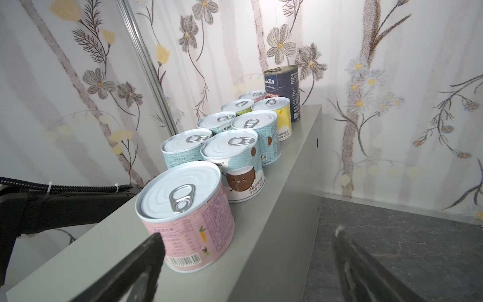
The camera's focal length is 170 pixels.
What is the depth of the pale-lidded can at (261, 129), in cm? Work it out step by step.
Physical span ≈ 8.7 cm
Opposite edges: (248, 112), (280, 153)
Span in pixels = √((280 − 248)² + (153 − 112)²) = 52 px
Depth = focal length × physical span / span in pixels = 170 × 8.7 / 52 = 28.4 cm
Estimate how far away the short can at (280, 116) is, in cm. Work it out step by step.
Physical span ≈ 7.9 cm
Opposite edges: (266, 99), (291, 129)
Span in pixels = √((291 − 266)² + (129 − 99)²) = 39 px
Depth = focal length × physical span / span in pixels = 170 × 7.9 / 39 = 34.4 cm
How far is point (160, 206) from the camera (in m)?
0.138
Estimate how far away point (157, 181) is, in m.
0.170
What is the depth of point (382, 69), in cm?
45.7
